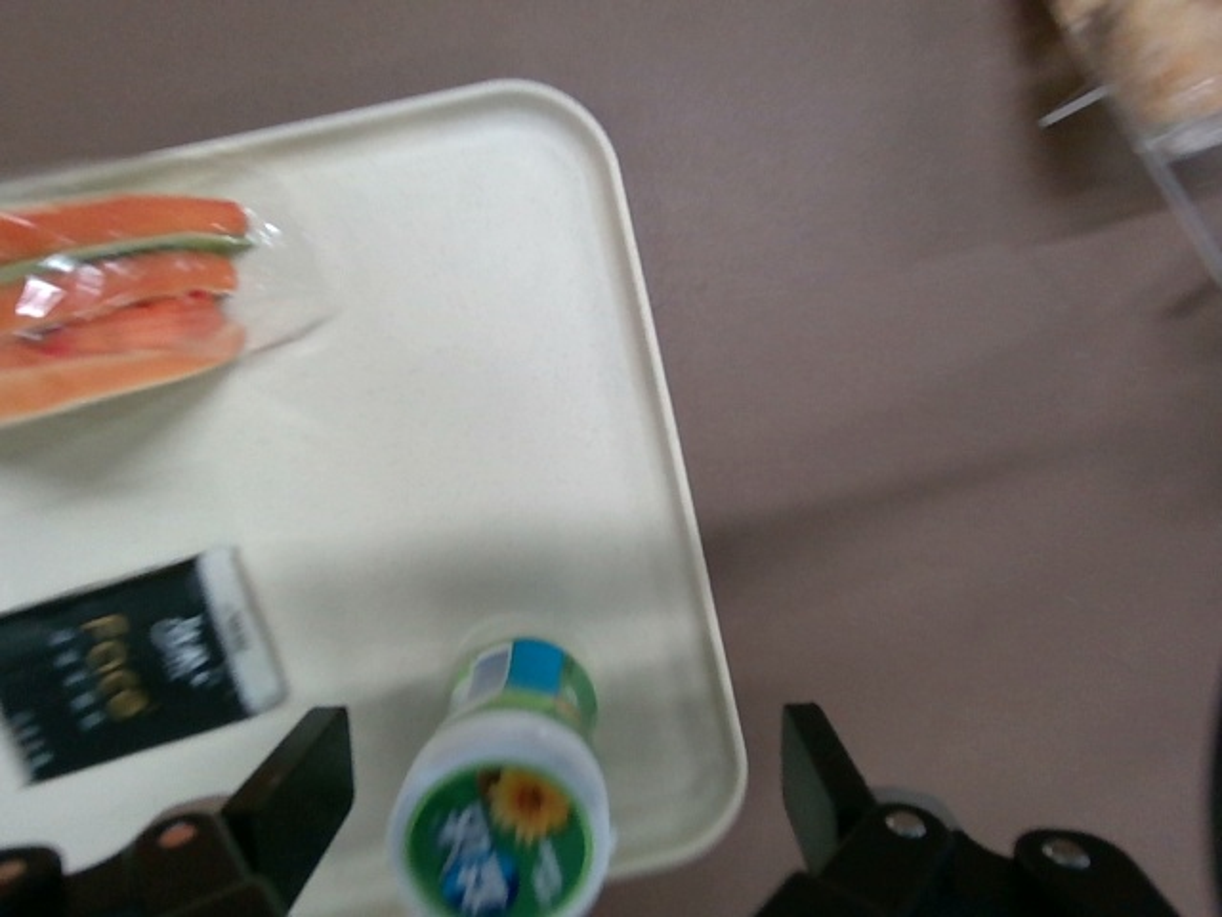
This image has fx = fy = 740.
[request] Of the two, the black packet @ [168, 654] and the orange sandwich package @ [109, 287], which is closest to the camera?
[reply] orange sandwich package
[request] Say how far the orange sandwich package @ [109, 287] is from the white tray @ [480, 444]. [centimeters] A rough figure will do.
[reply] 11
